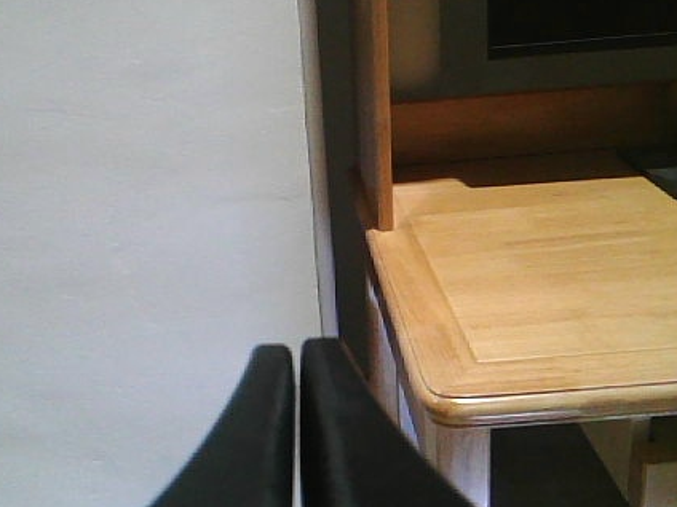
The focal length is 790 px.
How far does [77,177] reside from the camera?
764mm

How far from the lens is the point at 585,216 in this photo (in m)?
0.805

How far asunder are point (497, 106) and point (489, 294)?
0.406 meters

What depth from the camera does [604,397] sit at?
0.529 meters

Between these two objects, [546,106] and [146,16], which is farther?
[546,106]

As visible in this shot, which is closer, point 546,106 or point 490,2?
point 490,2

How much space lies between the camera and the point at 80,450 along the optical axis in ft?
2.905

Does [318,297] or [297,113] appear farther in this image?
[318,297]

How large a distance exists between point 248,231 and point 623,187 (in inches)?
16.08

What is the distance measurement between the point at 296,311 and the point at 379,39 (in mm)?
293

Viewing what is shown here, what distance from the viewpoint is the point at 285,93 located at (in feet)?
2.436

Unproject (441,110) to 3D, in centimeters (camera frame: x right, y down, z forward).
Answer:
(12.9, -17.9, 98.9)

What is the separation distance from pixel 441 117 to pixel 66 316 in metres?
0.506

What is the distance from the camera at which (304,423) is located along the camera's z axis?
0.102 m

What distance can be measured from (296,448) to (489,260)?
2.075ft

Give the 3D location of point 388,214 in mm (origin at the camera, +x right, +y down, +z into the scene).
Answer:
(51, -40, 802)

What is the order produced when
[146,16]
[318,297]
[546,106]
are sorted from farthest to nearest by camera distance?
[546,106]
[318,297]
[146,16]

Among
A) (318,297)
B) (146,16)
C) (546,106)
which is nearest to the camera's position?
(146,16)

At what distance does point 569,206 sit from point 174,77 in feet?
1.380

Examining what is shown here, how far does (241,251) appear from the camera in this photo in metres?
0.806

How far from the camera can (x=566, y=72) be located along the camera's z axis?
3.299 ft

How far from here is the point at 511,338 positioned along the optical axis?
592mm

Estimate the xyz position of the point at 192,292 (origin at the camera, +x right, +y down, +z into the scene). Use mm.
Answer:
(-152, 41, 821)
